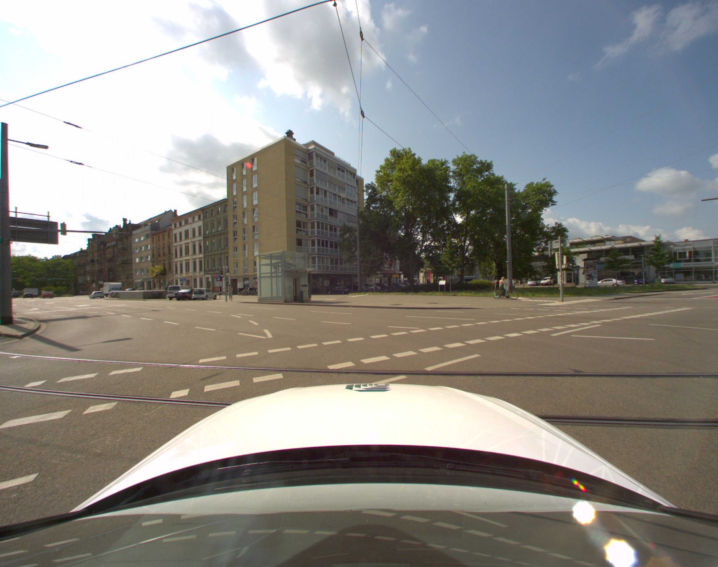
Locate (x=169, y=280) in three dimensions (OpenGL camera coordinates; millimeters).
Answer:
(-45245, 295, -62416)

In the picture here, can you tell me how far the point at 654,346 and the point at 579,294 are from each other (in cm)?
2115

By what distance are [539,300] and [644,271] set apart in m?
51.4

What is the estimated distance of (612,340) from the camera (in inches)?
243

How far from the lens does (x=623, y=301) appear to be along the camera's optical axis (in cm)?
1717

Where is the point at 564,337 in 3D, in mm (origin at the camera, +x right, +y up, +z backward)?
(4887, -1339, -6556)

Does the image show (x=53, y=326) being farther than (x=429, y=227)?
No

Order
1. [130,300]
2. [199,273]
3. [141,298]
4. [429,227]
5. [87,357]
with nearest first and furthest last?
1. [87,357]
2. [429,227]
3. [141,298]
4. [130,300]
5. [199,273]

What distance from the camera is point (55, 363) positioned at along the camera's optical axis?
595 cm

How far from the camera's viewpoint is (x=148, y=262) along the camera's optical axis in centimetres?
7004

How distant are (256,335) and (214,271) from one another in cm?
5002

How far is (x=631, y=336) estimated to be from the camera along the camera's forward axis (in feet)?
21.3

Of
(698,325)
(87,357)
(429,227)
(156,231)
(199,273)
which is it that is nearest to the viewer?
(87,357)

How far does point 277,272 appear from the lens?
23232 mm

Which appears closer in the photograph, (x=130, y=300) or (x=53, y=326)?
(x=53, y=326)

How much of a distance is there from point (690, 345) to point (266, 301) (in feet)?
79.1

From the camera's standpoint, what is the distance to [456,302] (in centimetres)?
1919

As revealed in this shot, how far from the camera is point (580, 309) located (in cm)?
1266

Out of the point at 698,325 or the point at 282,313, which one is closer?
the point at 698,325

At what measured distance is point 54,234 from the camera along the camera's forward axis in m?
18.4

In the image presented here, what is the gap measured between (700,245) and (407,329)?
2712 inches

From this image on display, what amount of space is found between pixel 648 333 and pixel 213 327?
1351cm

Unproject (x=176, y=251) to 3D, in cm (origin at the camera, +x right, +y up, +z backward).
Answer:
(-4252, 688, -6087)
